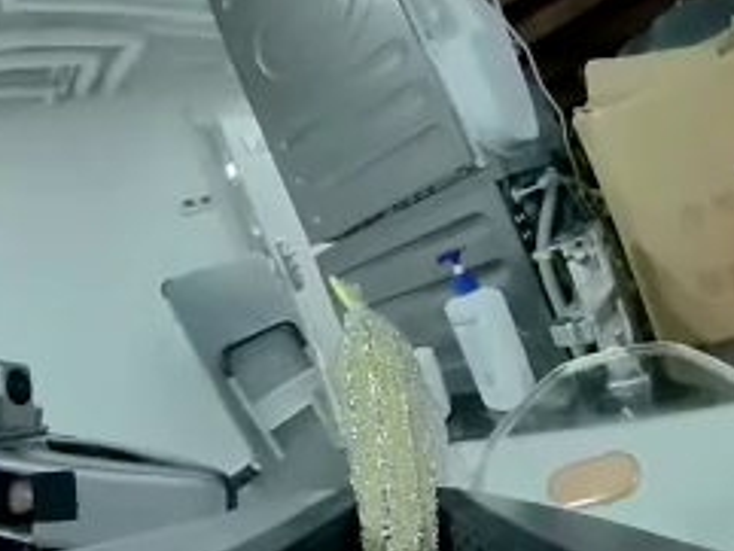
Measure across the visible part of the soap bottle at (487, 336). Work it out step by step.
Actual span ≈ 19.6 cm
Edge pixels: (452, 249), (516, 404)
Span in the image = √((516 − 452)² + (404 − 249)²) = 168 px
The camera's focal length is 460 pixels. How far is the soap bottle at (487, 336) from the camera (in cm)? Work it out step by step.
Depth = focal length × actual span / span in the image = 460 × 19.6 / 168 = 53.7 cm
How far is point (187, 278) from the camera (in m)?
2.102
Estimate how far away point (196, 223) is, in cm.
241.2
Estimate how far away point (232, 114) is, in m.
2.763
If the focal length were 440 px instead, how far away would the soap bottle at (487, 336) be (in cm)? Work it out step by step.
Depth = focal length × actual span / span in the image = 440 × 19.6 / 168 = 51.3 cm
